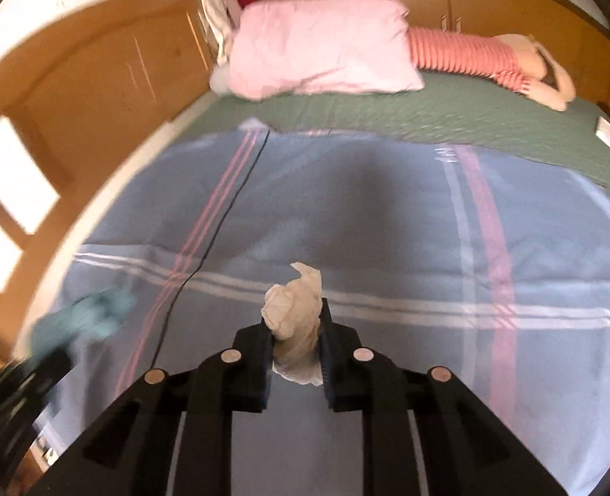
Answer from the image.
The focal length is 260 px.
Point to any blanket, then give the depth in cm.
column 426, row 230, 24.5 centimeters

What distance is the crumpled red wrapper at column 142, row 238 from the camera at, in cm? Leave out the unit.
not in frame

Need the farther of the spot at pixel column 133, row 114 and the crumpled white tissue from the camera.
spot at pixel column 133, row 114

